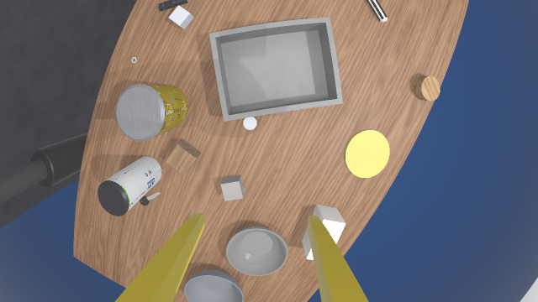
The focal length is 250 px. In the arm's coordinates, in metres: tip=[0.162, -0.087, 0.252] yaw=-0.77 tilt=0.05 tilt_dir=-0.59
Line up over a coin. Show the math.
Coin: at (250, 122)
Where the gripper would land: (259, 126)
Gap right in the picture ~ -0.015 m
Gap up in the picture ~ 0.007 m
Picture right, in the arm's axes = (cos(yaw), sin(yaw)) = (cos(-0.77), sin(-0.77)) = (0.718, -0.696)
Picture up, in the arm's axes = (-sin(yaw), cos(yaw)) = (0.696, 0.718)
Move = gap right * picture right + gap up * picture up = -0.015 * (0.718, -0.696) + 0.007 * (0.696, 0.718) = (-0.006, 0.015) m
Goal = tip + move = (0.162, -0.087) + (-0.006, 0.015) = (0.156, -0.072) m
Distance to move = sqrt((-0.006)**2 + 0.015**2) = 0.016 m
Lined up already (within 0.02 m)? 0.016 < 0.02, so yes
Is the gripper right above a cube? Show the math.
Cube: at (232, 188)
Where the gripper would land: (259, 126)
Gap right in the picture ~ -0.043 m
Gap up in the picture ~ -0.095 m
Picture right, in the arm's axes = (cos(yaw), sin(yaw)) = (cos(-0.77), sin(-0.77)) = (0.718, -0.696)
Picture up, in the arm's axes = (-sin(yaw), cos(yaw)) = (0.696, 0.718)
Move = gap right * picture right + gap up * picture up = -0.043 * (0.718, -0.696) + (-0.095) * (0.696, 0.718) = (-0.097, -0.038) m
Goal = tip + move = (0.162, -0.087) + (-0.097, -0.038) = (0.065, -0.125) m
Distance to move = sqrt((-0.097)**2 + (-0.038)**2) = 0.104 m
Lined up (within 0.02 m)? 0.104 >= 0.02, so no
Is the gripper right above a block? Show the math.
Block: at (182, 157)
Where the gripper would land: (259, 126)
Gap right in the picture ~ -0.119 m
Gap up in the picture ~ -0.041 m
Picture right, in the arm's axes = (cos(yaw), sin(yaw)) = (cos(-0.77), sin(-0.77)) = (0.718, -0.696)
Picture up, in the arm's axes = (-sin(yaw), cos(yaw)) = (0.696, 0.718)
Move = gap right * picture right + gap up * picture up = -0.119 * (0.718, -0.696) + (-0.041) * (0.696, 0.718) = (-0.114, 0.053) m
Goal = tip + move = (0.162, -0.087) + (-0.114, 0.053) = (0.048, -0.034) m
Distance to move = sqrt((-0.114)**2 + 0.053**2) = 0.126 m
Lined up (within 0.02 m)? 0.126 >= 0.02, so no
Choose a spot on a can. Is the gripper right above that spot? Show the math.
Can: at (150, 110)
Where the gripper would land: (259, 126)
Gap right in the picture ~ -0.133 m
Gap up in the picture ~ 0.038 m
Picture right, in the arm's axes = (cos(yaw), sin(yaw)) = (cos(-0.77), sin(-0.77)) = (0.718, -0.696)
Picture up, in the arm's axes = (-sin(yaw), cos(yaw)) = (0.696, 0.718)
Move = gap right * picture right + gap up * picture up = -0.133 * (0.718, -0.696) + 0.038 * (0.696, 0.718) = (-0.069, 0.120) m
Goal = tip + move = (0.162, -0.087) + (-0.069, 0.120) = (0.093, 0.033) m
Distance to move = sqrt((-0.069)**2 + 0.120**2) = 0.138 m
Lined up (within 0.02 m)? 0.138 >= 0.02, so no
